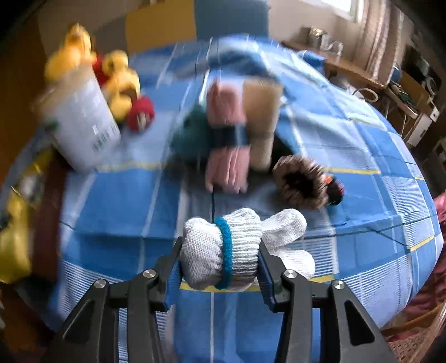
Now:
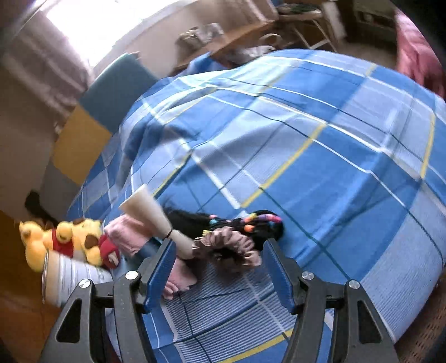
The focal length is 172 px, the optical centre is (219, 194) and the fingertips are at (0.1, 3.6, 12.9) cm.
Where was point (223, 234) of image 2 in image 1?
[318, 169]
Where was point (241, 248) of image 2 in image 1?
[320, 189]
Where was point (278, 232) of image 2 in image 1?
[336, 200]
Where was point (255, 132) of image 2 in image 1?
[341, 135]
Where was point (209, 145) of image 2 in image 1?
[303, 112]
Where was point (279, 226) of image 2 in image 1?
[340, 197]
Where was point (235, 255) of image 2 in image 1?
[309, 191]
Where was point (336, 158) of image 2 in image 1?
[377, 194]
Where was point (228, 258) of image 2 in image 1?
[295, 191]
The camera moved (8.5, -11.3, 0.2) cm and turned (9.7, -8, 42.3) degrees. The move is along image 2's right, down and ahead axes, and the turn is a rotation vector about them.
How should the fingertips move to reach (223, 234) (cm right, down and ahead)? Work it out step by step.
Match in image 1: (318, 169)
Lens distortion: too large to triangulate
Estimated depth: about 15.3 cm
Right of the camera = (x - centre x) * depth / focal length = (223 - 219) * 15.3 / 172 = 0.4 cm
Down from the camera = (y - centre y) * depth / focal length = (234 - 194) * 15.3 / 172 = 3.6 cm
From the fingertips = (right, down, depth) - fingertips = (0.4, 3.6, 15.3) - (0.1, 3.6, 12.9) = (0.3, 0.0, 2.4) cm
Between the fingers? no
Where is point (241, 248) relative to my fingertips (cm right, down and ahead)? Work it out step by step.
Match in image 1: (320, 189)
Lens distortion: too large to triangulate
Estimated depth: about 15.0 cm
Right of the camera: about 2.0 cm
Down from the camera: about 4.9 cm
From the fingertips = (right, down, depth) - fingertips = (2.0, 4.9, 15.0) - (0.1, 3.6, 12.9) = (1.9, 1.3, 2.1) cm
Between the fingers? no
